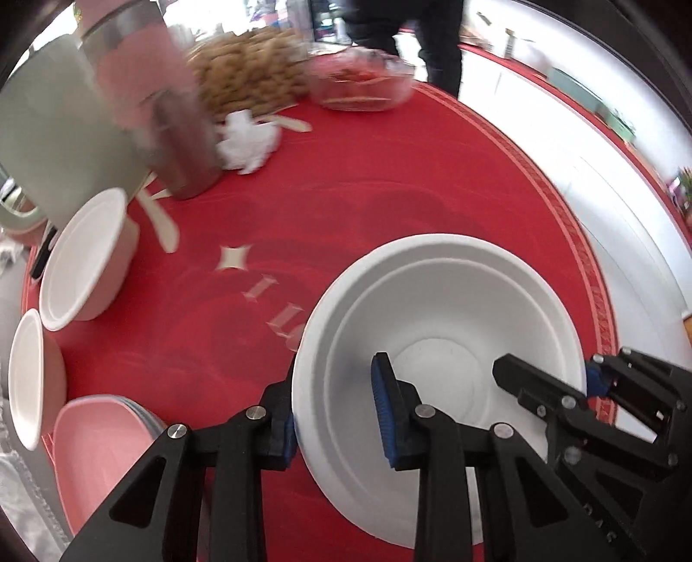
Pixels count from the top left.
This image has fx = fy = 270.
What's the camera depth reading for the white bowl located at <441, 320> (inches)? No need to be exact. Reply in plain English. (Use 'missing' if it's out of view.)
I'd say 5 inches.

is the pink bottle further away than 10 inches from cam
Return a boolean. (Use 'missing' if it's out of view.)
false

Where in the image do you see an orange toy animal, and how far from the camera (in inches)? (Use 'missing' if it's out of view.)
missing

Measured from the camera, is the red tablecloth located at <389, 195> farther than the point at <379, 308>? Return a boolean. (Use 'missing' if it's out of view.)
true

Please report the distance between the lens and the point at <293, 282>. [inches] No need to be exact. Reply in plain English.
Looks like 6 inches.

